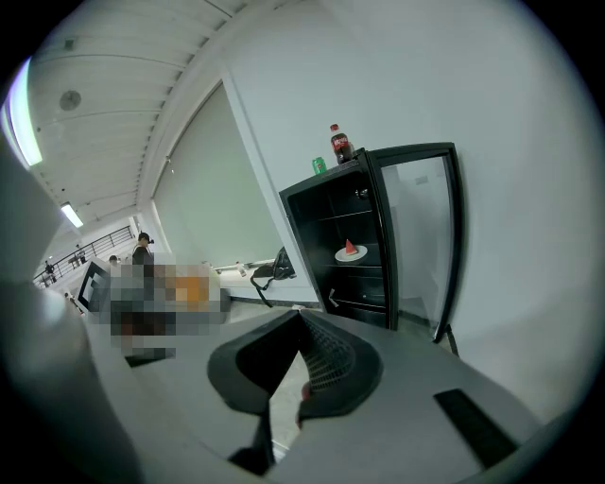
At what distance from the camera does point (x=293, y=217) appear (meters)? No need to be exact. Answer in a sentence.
Seen from the camera, point (x=293, y=217) lies at a depth of 0.62 m.
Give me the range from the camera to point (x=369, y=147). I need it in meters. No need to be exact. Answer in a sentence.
Point (x=369, y=147) sits 0.64 m from the camera.
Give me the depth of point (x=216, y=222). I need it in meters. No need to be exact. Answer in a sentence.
Point (x=216, y=222) has a depth from the camera of 1.65 m.
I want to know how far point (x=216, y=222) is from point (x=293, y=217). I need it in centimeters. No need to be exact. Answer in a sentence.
In the real scene, point (x=216, y=222) and point (x=293, y=217) are separated by 147 cm, point to point.
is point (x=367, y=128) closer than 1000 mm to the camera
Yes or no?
Yes.
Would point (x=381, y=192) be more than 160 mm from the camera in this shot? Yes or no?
Yes.
